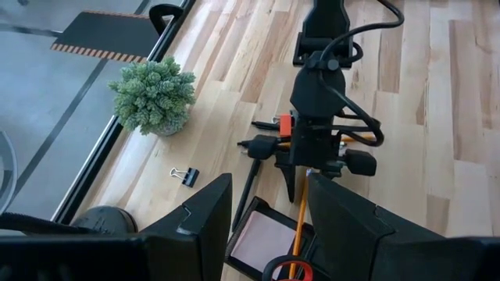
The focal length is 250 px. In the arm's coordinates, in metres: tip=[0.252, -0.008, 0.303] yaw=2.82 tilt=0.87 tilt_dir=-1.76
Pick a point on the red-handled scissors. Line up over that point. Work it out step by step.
Red-handled scissors: at (287, 260)
Spot straight below the gripper: (293, 253)
Offset right in the image ~ -0.005 m
Offset up in the image ~ -0.017 m
Image right, in the arm's axes = (cos(yaw), sin(yaw)) = (cos(2.82), sin(2.82)) = (-0.949, 0.316)
Image up, in the arm's axes = (-sin(yaw), cos(yaw)) = (-0.316, -0.949)
Move = offset right * image right + offset up * image up = -0.005 * (-0.949, 0.316) + (-0.017) * (-0.316, -0.949) = (0.010, 0.015) m
Target = tip + move = (0.252, -0.008) + (0.010, 0.015) = (0.262, 0.007) m
Distance to move = sqrt(0.010**2 + 0.015**2) = 0.018 m
Lined up before moving (within 0.02 m)? 0.018 < 0.02, so yes
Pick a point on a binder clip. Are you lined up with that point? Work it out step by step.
Binder clip: at (190, 176)
Spot straight below the gripper: (293, 253)
Offset right in the image ~ -0.175 m
Offset up in the image ~ 0.133 m
Image right, in the arm's axes = (cos(yaw), sin(yaw)) = (cos(2.82), sin(2.82)) = (-0.949, 0.316)
Image up, in the arm's axes = (-sin(yaw), cos(yaw)) = (-0.316, -0.949)
Move = offset right * image right + offset up * image up = -0.175 * (-0.949, 0.316) + 0.133 * (-0.316, -0.949) = (0.124, -0.182) m
Target = tip + move = (0.252, -0.008) + (0.124, -0.182) = (0.376, -0.190) m
Distance to move = sqrt(0.124**2 + (-0.182)**2) = 0.220 m
Lined up (within 0.02 m)? 0.220 >= 0.02, so no
